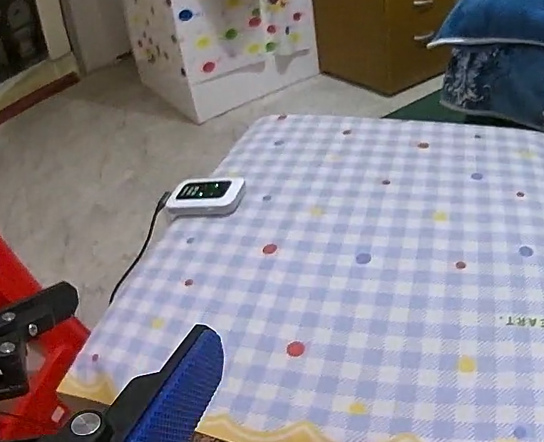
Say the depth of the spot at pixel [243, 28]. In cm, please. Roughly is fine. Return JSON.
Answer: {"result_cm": 163}
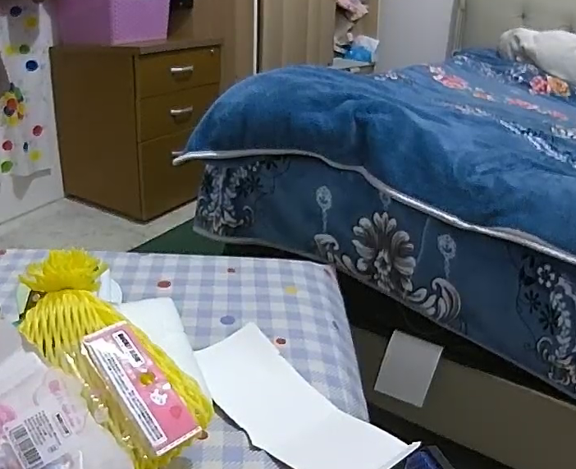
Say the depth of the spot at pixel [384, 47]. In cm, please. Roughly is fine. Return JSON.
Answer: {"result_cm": 263}
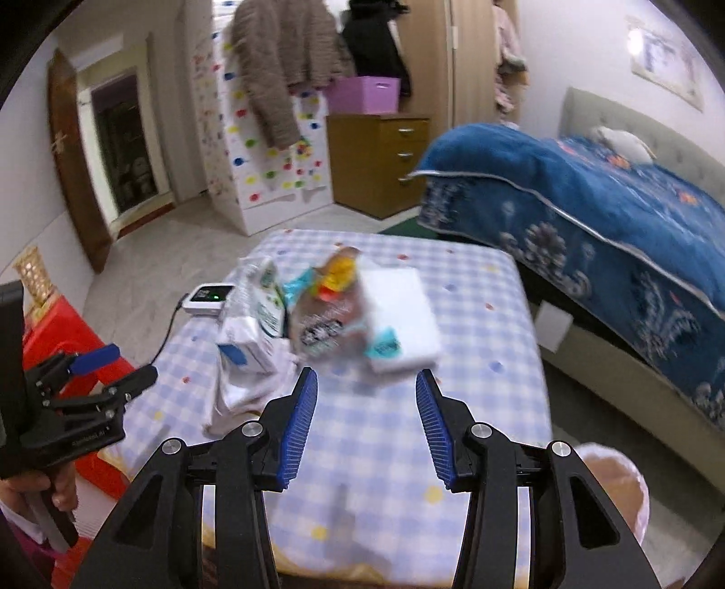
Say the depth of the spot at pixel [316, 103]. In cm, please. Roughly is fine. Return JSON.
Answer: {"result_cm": 129}
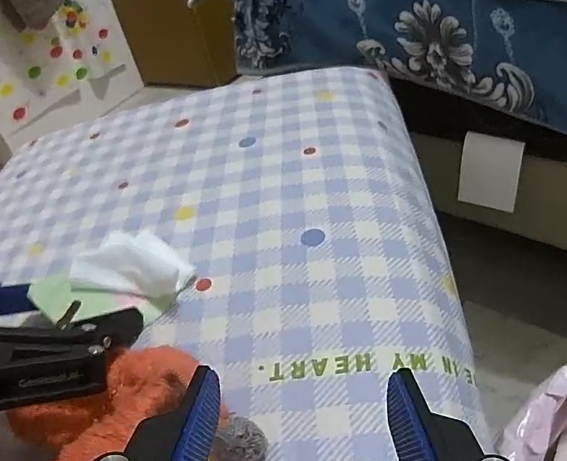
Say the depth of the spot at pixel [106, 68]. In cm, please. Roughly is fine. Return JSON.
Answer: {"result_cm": 158}
